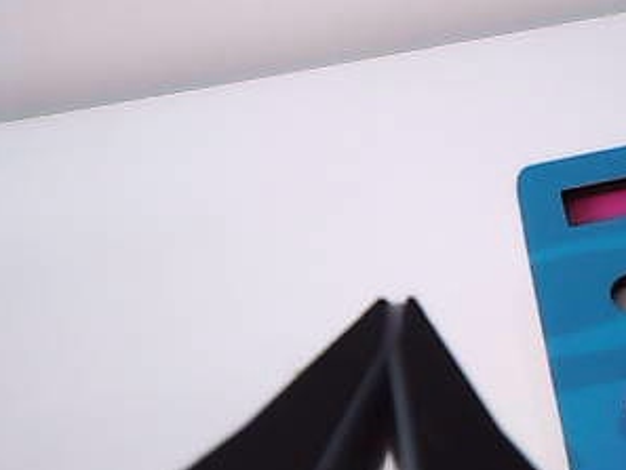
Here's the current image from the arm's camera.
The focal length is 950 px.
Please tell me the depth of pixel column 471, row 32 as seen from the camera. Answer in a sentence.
Judging by eye, pixel column 471, row 32 is 21.5 inches from the camera.
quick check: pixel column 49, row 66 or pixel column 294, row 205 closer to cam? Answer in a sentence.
The nearer to the camera, of pixel column 49, row 66 and pixel column 294, row 205, is pixel column 294, row 205.
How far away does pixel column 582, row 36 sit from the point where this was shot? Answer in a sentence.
Relative to the camera, pixel column 582, row 36 sits at a depth of 19.8 inches.
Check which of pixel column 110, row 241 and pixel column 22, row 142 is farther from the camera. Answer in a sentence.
In terms of distance to the camera, between pixel column 110, row 241 and pixel column 22, row 142 the larger belongs to pixel column 22, row 142.
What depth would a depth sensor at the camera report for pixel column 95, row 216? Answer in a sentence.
From the viewpoint of this photo, pixel column 95, row 216 is 18.2 inches away.
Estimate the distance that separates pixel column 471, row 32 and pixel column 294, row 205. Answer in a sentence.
Between pixel column 471, row 32 and pixel column 294, row 205, the distance is 7.4 inches.
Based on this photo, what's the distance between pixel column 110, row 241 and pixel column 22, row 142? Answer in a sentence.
From pixel column 110, row 241 to pixel column 22, row 142 it is 5.3 inches.
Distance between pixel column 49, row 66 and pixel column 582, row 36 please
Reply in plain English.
Straight-line distance, pixel column 49, row 66 to pixel column 582, row 36: 12.1 inches.
